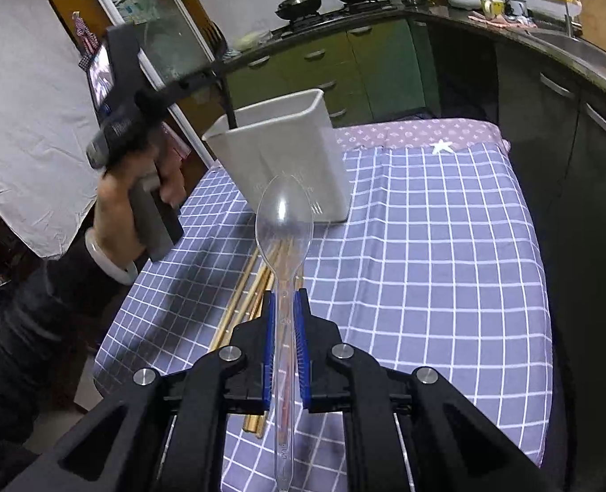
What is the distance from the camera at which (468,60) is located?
761 mm

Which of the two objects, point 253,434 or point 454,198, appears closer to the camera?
point 253,434

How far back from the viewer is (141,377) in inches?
2.53

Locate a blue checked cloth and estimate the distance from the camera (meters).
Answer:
(438, 252), 0.274 meters

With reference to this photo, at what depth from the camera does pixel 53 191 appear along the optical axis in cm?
69.8

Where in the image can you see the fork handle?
(230, 111)

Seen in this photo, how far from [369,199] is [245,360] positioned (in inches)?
12.26

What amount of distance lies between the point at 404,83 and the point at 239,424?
1891 mm

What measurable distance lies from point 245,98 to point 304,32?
1.920 feet

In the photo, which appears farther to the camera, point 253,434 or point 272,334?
point 253,434

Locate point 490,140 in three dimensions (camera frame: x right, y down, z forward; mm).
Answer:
(304, -162, 340)

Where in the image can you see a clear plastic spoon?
(284,225)

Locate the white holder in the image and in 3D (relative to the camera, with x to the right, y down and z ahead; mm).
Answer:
(287,158), at (-16, -93, 283)

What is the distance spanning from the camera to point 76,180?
0.813 metres

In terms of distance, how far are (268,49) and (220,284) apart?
5.137ft

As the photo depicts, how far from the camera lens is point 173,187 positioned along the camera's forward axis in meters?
0.221

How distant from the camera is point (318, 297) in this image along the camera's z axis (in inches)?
11.61

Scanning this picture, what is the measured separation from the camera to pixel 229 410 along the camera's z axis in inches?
2.68

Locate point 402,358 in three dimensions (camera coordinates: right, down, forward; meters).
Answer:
(0.092, 0.102, 0.223)

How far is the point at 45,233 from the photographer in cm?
66.2

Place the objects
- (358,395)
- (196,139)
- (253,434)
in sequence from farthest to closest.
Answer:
1. (196,139)
2. (253,434)
3. (358,395)
